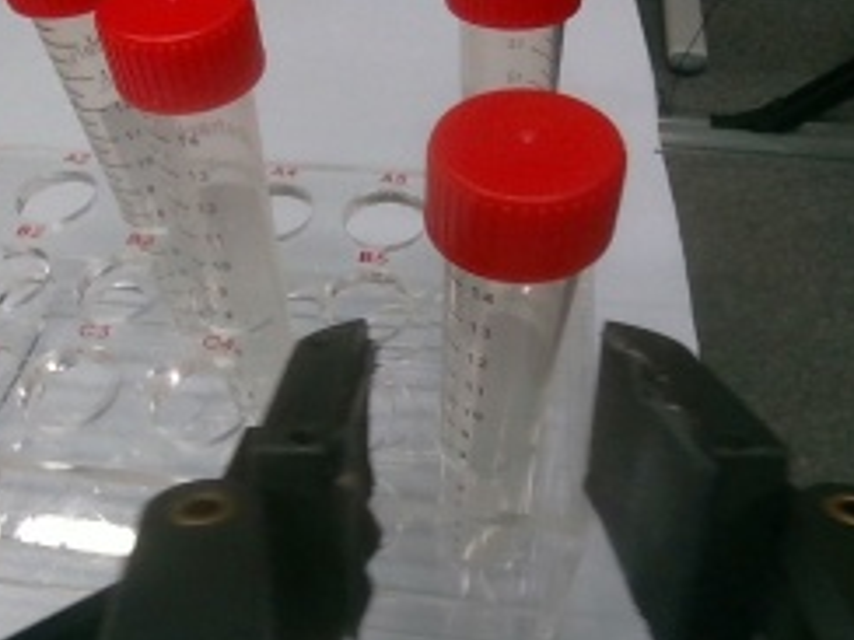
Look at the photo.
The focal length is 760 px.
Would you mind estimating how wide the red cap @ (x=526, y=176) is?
0.020 metres wide.

